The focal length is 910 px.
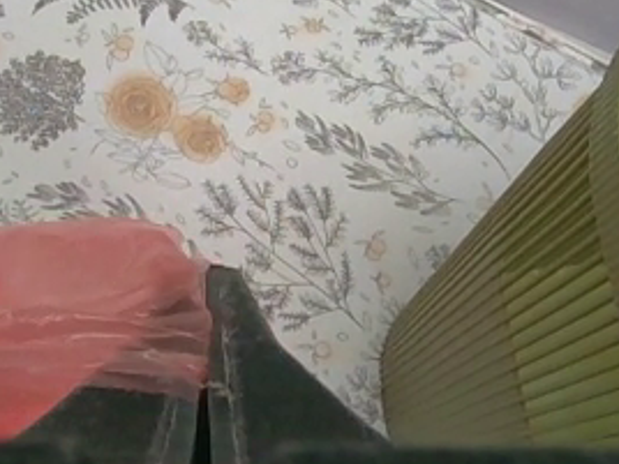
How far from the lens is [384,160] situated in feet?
1.808

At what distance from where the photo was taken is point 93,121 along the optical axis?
52.0 centimetres

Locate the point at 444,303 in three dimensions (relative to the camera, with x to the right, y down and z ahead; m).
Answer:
(0.056, 0.030, 0.395)

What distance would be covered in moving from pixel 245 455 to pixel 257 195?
453mm

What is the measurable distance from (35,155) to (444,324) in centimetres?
25.4

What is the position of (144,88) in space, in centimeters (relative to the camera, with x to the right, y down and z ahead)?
(-9.9, -8.6, 53.3)

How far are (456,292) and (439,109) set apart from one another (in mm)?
220

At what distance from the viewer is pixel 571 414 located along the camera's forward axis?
0.279 meters

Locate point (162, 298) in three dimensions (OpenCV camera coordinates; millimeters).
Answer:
(-21, 9, 127)

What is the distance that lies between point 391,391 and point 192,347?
15.34 inches

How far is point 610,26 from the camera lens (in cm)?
60.0

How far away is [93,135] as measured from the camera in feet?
1.697

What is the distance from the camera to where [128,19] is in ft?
1.789

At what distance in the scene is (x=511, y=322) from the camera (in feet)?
1.035

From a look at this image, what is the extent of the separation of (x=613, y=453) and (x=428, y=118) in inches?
21.23

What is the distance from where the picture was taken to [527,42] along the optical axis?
60.0 cm

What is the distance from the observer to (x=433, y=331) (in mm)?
411
